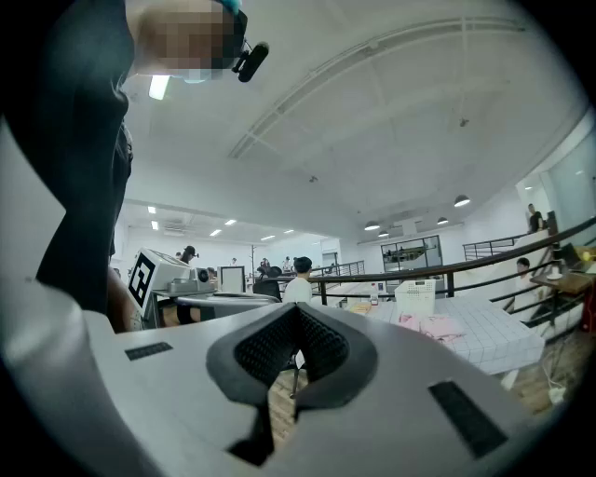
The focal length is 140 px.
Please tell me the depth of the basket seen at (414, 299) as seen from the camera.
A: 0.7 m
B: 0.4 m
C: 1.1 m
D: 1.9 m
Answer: A
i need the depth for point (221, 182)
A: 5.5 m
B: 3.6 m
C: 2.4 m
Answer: C
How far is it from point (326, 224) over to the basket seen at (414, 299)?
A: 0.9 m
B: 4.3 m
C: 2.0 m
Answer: B
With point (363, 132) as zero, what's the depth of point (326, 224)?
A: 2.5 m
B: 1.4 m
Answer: A
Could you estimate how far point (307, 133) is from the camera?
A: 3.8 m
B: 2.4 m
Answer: B
